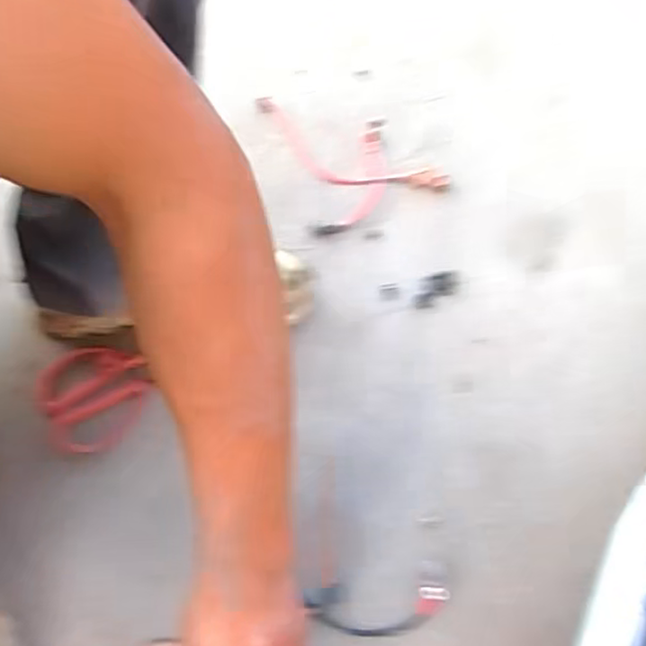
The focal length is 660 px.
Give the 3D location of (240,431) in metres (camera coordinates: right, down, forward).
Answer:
(-0.043, 0.055, 0.334)

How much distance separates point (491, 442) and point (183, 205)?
1.375 feet

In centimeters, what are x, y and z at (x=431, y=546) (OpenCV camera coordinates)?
(9.0, 18.8, 56.1)

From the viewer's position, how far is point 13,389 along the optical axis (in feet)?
2.036

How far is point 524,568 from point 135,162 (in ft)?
1.495

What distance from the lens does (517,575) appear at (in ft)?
1.777

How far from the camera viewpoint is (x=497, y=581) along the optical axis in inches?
21.28

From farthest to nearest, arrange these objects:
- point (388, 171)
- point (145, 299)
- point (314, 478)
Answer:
point (388, 171) > point (314, 478) > point (145, 299)

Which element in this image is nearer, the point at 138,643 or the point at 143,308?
the point at 143,308

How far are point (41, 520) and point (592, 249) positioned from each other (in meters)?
0.595

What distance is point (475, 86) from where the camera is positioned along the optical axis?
811mm

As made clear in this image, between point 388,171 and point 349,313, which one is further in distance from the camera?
point 388,171

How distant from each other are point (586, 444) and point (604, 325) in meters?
0.129

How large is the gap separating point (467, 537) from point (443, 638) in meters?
0.081

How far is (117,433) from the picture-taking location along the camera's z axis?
59.5cm

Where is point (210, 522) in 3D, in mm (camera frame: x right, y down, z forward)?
(-63, 109, 360)

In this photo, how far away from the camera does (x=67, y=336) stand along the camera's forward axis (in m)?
0.638

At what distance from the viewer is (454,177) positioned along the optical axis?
2.438ft

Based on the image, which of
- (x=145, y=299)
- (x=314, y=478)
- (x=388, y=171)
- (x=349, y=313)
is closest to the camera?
(x=145, y=299)

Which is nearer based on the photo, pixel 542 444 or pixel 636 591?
pixel 636 591

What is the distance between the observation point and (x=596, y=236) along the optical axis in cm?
70.5

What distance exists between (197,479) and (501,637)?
31.4 cm

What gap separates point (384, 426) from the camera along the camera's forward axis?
24.16 inches
